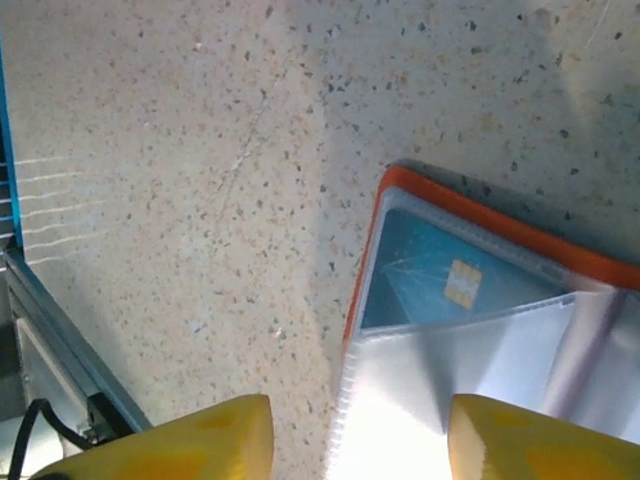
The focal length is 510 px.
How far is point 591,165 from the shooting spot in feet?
0.34

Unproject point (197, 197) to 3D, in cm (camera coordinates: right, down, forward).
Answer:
(-5.4, -1.9, 22.7)

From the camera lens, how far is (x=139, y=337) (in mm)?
311

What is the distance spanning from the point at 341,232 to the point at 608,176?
8.4 centimetres

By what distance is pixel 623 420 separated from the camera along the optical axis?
105 mm

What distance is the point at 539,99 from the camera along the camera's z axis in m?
0.11

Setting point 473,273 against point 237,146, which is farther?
point 237,146

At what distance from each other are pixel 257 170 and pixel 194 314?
0.10 m

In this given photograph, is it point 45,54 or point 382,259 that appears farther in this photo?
point 45,54

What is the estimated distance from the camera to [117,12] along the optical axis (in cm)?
24.3

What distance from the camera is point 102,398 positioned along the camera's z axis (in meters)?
0.38

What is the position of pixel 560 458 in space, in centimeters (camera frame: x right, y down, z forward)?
(3.3, 3.0, 6.7)

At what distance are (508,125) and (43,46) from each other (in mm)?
314

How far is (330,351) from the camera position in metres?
0.18

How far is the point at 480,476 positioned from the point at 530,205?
67 mm

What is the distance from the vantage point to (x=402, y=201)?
0.14 m

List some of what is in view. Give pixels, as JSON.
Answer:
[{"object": "loose clear sleeve", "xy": [453, 368]}]
